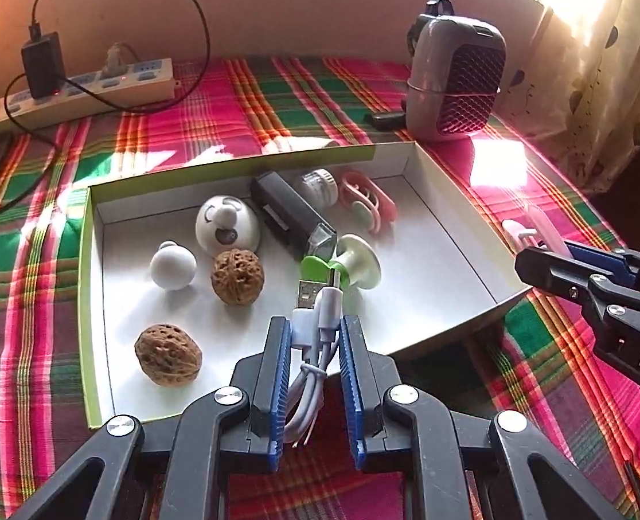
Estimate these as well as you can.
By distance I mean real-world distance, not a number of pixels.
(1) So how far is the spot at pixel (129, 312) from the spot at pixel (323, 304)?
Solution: Around 11.7 cm
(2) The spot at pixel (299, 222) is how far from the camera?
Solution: Around 20.0 cm
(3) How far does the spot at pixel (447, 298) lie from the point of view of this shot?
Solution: Around 21.4 cm
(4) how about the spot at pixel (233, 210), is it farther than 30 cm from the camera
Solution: No
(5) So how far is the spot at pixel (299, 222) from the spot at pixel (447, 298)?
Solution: Around 10.5 cm
